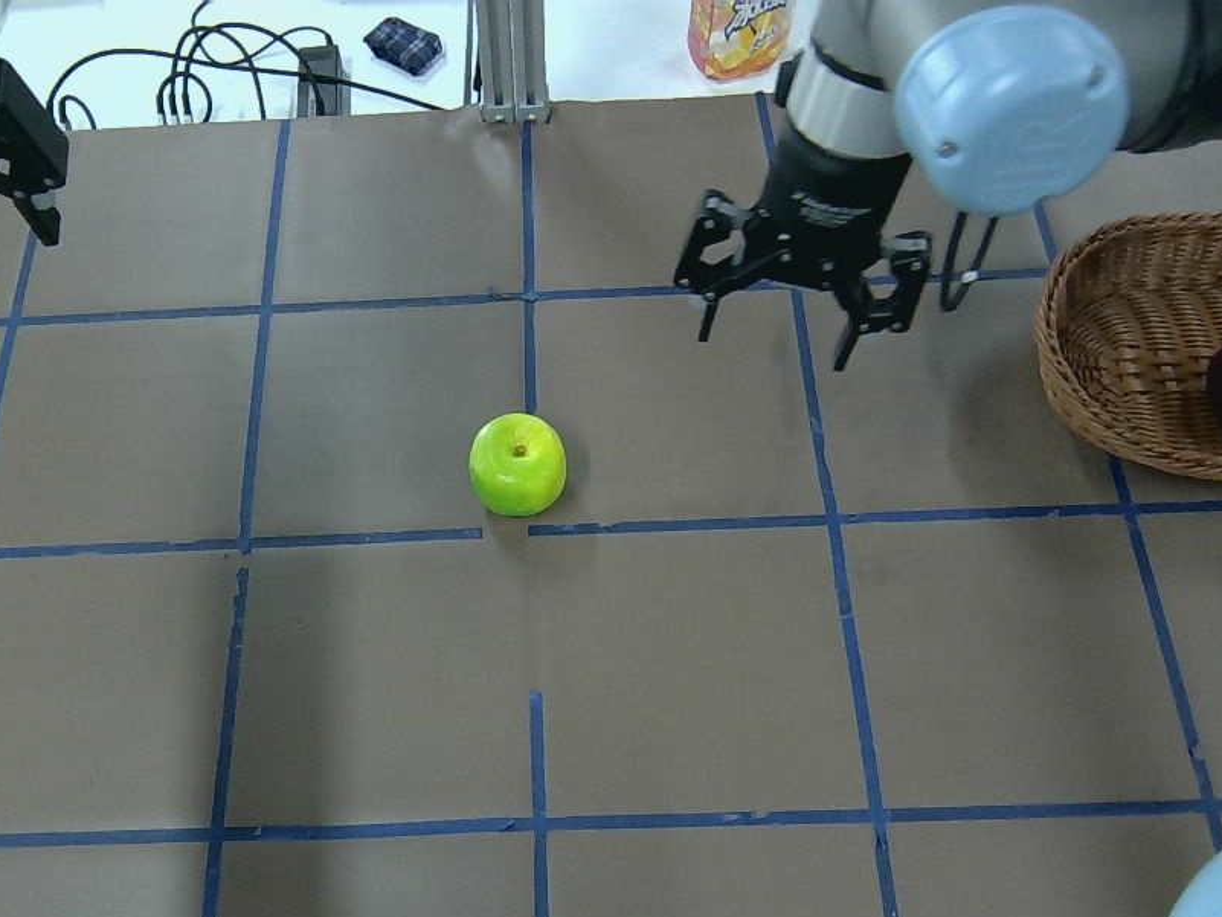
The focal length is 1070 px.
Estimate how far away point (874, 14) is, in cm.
46.6
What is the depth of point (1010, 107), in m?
0.398
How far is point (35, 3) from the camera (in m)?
1.303
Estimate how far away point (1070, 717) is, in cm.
79.8
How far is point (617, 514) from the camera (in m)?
0.888
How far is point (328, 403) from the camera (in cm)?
94.5
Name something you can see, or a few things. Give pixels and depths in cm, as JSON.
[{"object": "dark blue pouch", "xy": [412, 49], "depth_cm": 121.0}, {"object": "aluminium frame post", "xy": [513, 81], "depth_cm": 102.3}, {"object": "black power adapter", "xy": [324, 78], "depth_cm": 117.9}, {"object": "orange juice bottle", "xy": [728, 40], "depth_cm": 115.2}]
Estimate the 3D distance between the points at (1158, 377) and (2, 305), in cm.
103.8
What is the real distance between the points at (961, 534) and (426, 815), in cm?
48.2
